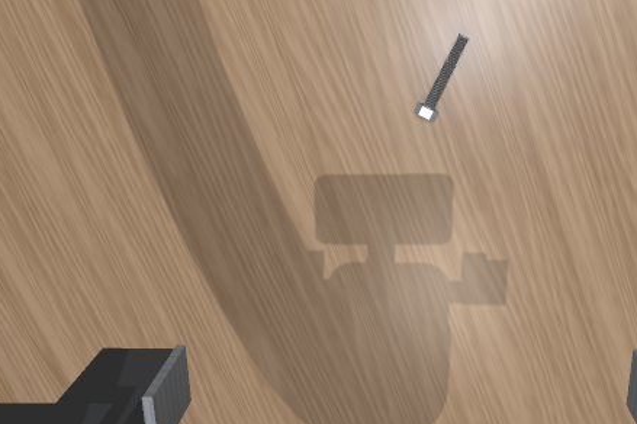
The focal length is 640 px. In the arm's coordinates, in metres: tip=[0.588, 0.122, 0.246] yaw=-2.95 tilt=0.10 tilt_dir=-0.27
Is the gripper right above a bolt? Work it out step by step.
Bolt: pixel (441, 82)
Going straight down, the gripper lands at: (454, 115)
Offset right in the picture ≈ -0.007 m
Offset up in the picture ≈ 0.021 m
Picture right, in the arm's axes = (cos(yaw), sin(yaw)) = (cos(-2.95), sin(-2.95)) = (-0.982, -0.190)
Picture up, in the arm's axes = (-sin(yaw), cos(yaw)) = (0.190, -0.982)
Move = offset right · picture right + offset up · picture up = -0.007 · (-0.982, -0.190) + 0.021 · (0.190, -0.982) = (0.011, -0.019) m
Target = tip + move = (0.588, 0.122) + (0.011, -0.019) = (0.599, 0.103) m
Length of the move = √(0.011² + (-0.019)²) = 0.022 m
Lined up (within 0.02 m)? 0.022 ≥ 0.02, so no
